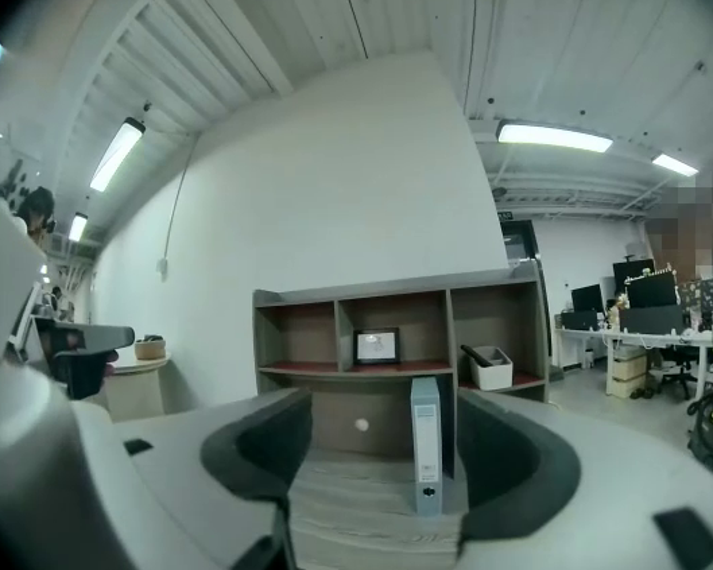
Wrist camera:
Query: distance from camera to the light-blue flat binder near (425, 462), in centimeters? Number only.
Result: 32.1
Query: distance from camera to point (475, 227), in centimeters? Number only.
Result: 61.5
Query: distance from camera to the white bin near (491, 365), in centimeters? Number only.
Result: 41.4
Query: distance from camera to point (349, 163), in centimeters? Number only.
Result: 80.1
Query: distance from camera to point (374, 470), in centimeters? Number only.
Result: 49.5
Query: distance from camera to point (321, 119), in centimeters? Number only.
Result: 91.0
